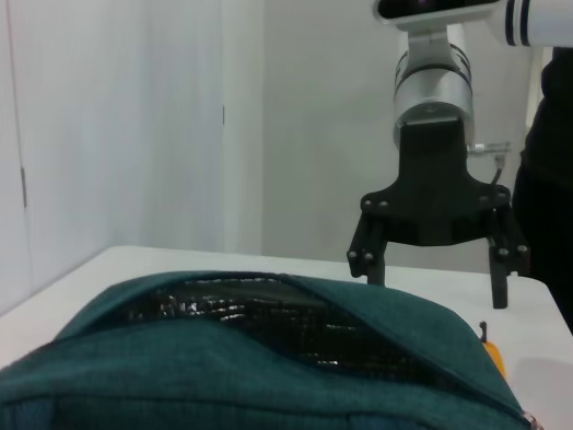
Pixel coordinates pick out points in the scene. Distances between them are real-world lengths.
The vector from the point at (x=153, y=32) to the point at (x=118, y=140) has a length of 0.6ft.
Relative to the camera, the point at (x=350, y=95) sits at a depth of 5.3ft.
The z-distance from the camera to the point at (x=118, y=140) is 3.0ft.
Of the point at (x=153, y=32) and the point at (x=365, y=100), the shallower in depth is the point at (x=153, y=32).
The camera sees the point at (x=273, y=37) at a depth of 5.3ft.
As the crow flies, the point at (x=350, y=95) to the point at (x=363, y=11) is 0.6ft.
The vector from the point at (x=273, y=37) to the point at (x=365, y=100) has a length of 0.9ft.
